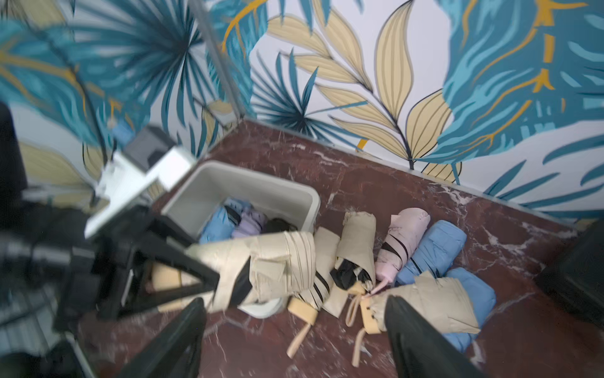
How far is the spot at (x=295, y=358) from me, looking through this camera, in centimeters?
37.3 centimetres
which of the spot at (x=490, y=205) and the spot at (x=315, y=282) does the camera see from farther away
the spot at (x=490, y=205)
Figure out whether the spot at (x=229, y=341) or the spot at (x=231, y=156) is nearer the camera.
the spot at (x=229, y=341)
Between the spot at (x=315, y=282) and the spot at (x=490, y=205), how far is it, in centimeters?
43.4 centimetres
How far is the spot at (x=118, y=354) from where the picture was taken, in centimeters?
41.7 centimetres
Work out how far the spot at (x=116, y=179) is from the camera's viewpoint. I need it in centimeters.
17.6 centimetres
What's the length of the vector from the spot at (x=229, y=341) to the spot at (x=116, y=179), in centimeters?
36.1 centimetres
